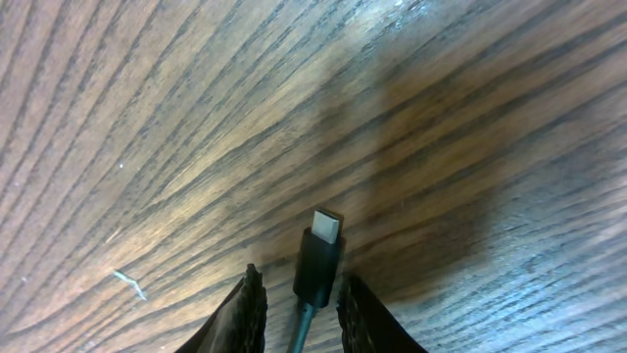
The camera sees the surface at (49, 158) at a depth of one hundred seventeen millimetres.
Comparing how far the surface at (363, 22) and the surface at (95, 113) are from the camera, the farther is the surface at (95, 113).
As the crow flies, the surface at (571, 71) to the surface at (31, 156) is one hundred seventy millimetres.
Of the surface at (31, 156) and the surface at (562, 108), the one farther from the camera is the surface at (31, 156).
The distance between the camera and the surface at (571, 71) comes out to sixty-six millimetres.
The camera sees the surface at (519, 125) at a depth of seventy-two millimetres.
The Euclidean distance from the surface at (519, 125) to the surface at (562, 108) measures nine millimetres.
